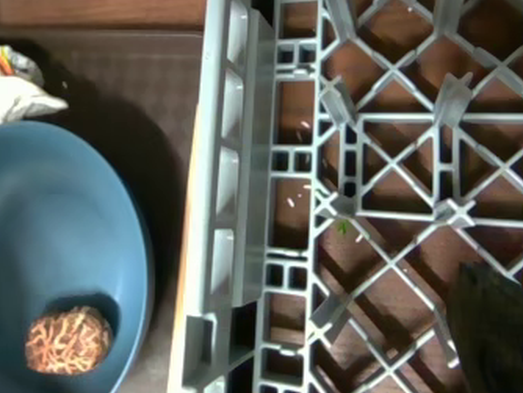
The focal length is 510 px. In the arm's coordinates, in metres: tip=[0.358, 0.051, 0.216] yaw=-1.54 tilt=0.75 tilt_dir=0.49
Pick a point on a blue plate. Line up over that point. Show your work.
Blue plate: pixel (27, 248)
Where the gripper would land: (338, 265)
Gap right in the picture ≈ -0.222 m
Gap up in the picture ≈ 0.008 m
Picture right, in the arm's axes = (cos(yaw), sin(yaw)) = (cos(-1.54), sin(-1.54)) = (0.031, -1.000)
Picture up, in the arm's axes = (-sin(yaw), cos(yaw)) = (1.000, 0.031)
Move = gap right × picture right + gap up × picture up = -0.222 × (0.031, -1.000) + 0.008 × (1.000, 0.031) = (0.001, 0.222) m
Target = tip + move = (0.358, 0.051) + (0.001, 0.222) = (0.359, 0.273) m
Length of the move = √(0.001² + 0.222²) = 0.222 m
Lined up to begin with (within 0.02 m)? 0.222 ≥ 0.02, so no
